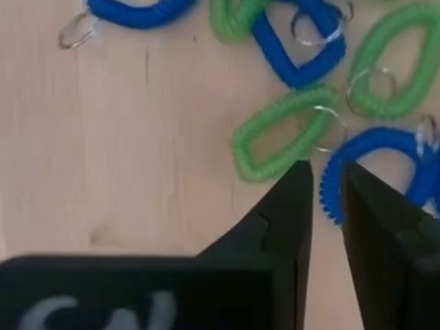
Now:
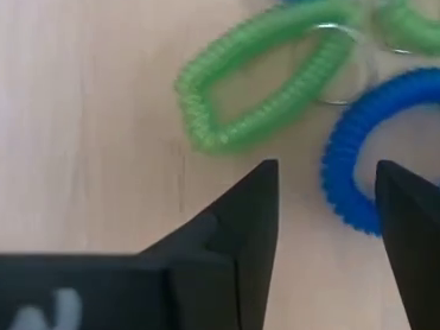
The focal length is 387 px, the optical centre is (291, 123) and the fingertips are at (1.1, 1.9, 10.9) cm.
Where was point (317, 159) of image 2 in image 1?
[317, 185]
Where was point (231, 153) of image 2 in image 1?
[264, 182]
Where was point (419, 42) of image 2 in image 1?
[375, 112]
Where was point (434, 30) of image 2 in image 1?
[383, 106]
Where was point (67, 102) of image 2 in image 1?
[165, 152]
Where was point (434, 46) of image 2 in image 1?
[384, 115]
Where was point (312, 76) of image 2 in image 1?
[311, 135]
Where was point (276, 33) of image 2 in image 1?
[288, 111]
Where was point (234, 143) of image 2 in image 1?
[265, 177]
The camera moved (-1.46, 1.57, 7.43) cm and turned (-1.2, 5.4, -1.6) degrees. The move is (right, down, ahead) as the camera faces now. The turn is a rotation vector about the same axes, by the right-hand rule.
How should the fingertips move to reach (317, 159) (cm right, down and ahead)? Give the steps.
Same point in image 1: (317, 185)
Lens distortion: small
Without the rotation = (317, 185) rotated by (1.2, -5.4, 1.6) degrees = (279, 177)
Shift in x = 279 - 317 = -38 px
Pixels from centre = 279 - 291 = -12 px
Depth = (focal length × move right - pixels from centre × move ahead) / shift = (387 × (-1.46) - (-12) × 7.43) / (-38) = (-565.02 - (-89.16)) / (-38) = -475.86 / (-38) = 12.5 cm
Right of the camera = (x - centre x) × depth / focal length = (317 - 291) × 12.5 / 387 = 0.8 cm
Down from the camera = (y - centre y) × depth / focal length = (159 - 123) × 12.5 / 387 = 1.2 cm
From the fingertips = (right, down, depth) - fingertips = (0.8, 1.2, 12.5) - (1.1, 1.9, 10.9) = (-0.3, -0.7, 1.6) cm
Between the fingers? no
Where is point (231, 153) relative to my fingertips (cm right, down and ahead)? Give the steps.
Same point in image 1: (264, 182)
Lens distortion: small
Without the rotation = (264, 182) rotated by (1.2, -5.4, 1.6) degrees = (226, 173)
Shift in y = 173 - 153 = 20 px
Pixels from centre = 173 - 123 = 50 px
Depth = (focal length × move down - pixels from centre × move ahead) / shift = (387 × 1.57 - 50 × 7.43) / 20 = (607.59 - 371.5) / 20 = 236.09 / 20 = 11.8 cm
Right of the camera = (x - centre x) × depth / focal length = (231 - 291) × 11.8 / 387 = -1.8 cm
Down from the camera = (y - centre y) × depth / focal length = (153 - 123) × 11.8 / 387 = 0.9 cm
From the fingertips = (right, down, depth) - fingertips = (-1.8, 0.9, 11.8) - (1.1, 1.9, 10.9) = (-2.9, -1.0, 0.9) cm
Between the fingers? maybe
